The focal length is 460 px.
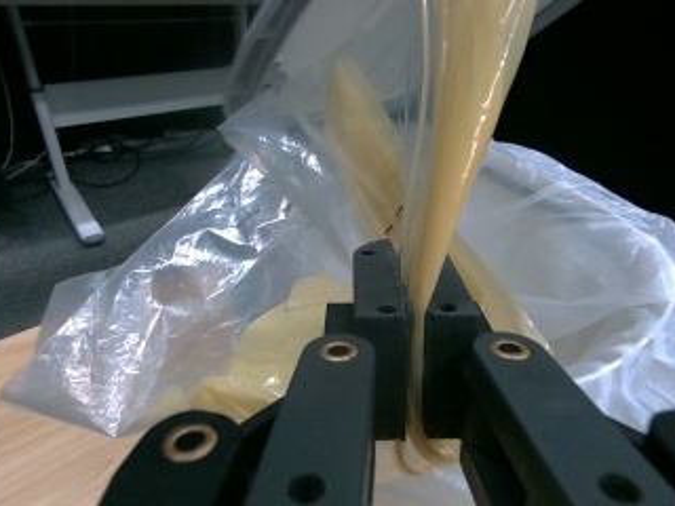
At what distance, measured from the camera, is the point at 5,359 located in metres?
0.42

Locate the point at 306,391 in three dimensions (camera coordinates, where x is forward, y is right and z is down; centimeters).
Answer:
(6.5, -0.4, 1.9)

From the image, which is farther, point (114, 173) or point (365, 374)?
point (114, 173)

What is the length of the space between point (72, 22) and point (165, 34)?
1.063 ft

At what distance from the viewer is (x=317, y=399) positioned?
6.3cm

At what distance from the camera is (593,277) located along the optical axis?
0.26 m

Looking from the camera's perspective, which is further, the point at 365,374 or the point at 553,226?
the point at 553,226

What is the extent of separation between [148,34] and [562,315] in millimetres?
1931

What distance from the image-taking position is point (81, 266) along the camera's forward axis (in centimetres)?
141.2

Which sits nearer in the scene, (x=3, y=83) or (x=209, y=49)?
(x=3, y=83)

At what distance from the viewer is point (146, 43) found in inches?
69.69

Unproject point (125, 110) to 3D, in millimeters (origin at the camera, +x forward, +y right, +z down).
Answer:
(1685, -772, -520)

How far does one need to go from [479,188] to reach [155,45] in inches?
72.74

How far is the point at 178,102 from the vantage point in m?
1.78

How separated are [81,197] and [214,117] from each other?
779 millimetres

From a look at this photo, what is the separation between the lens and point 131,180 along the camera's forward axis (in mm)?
1812

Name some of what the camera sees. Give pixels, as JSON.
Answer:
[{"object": "yellow content", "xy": [452, 159]}]

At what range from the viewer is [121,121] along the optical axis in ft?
6.71
